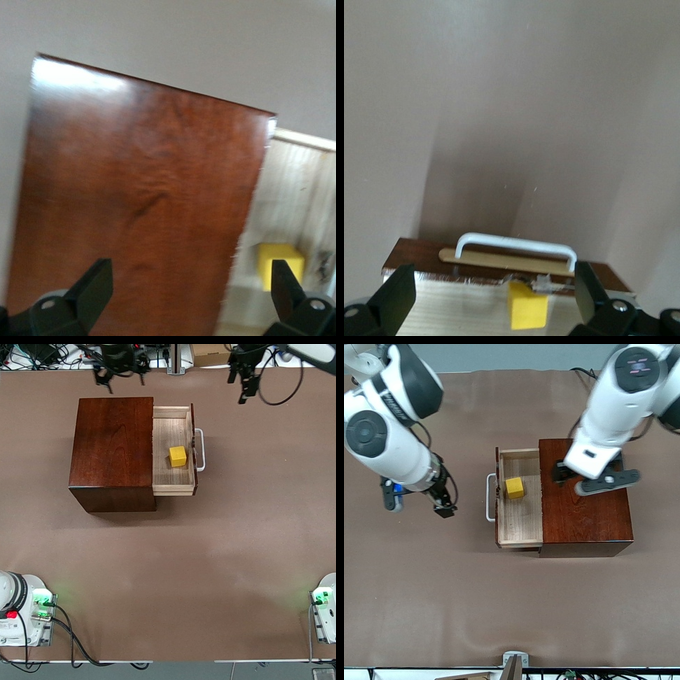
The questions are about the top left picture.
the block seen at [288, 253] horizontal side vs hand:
right
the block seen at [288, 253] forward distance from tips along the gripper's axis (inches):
8.7
